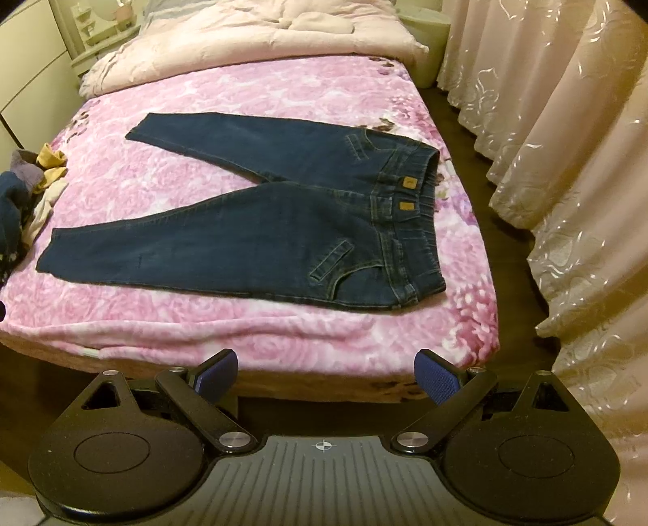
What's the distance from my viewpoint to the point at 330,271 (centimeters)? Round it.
46 cm

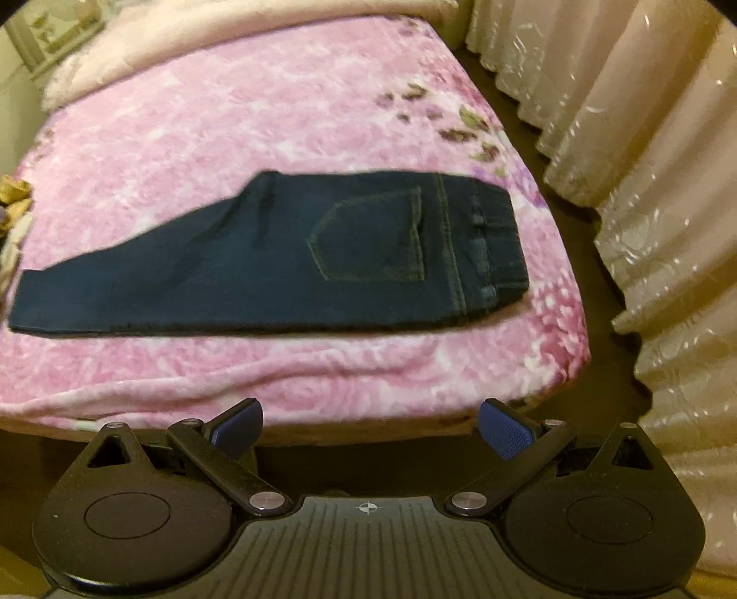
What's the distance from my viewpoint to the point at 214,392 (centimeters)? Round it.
36 cm

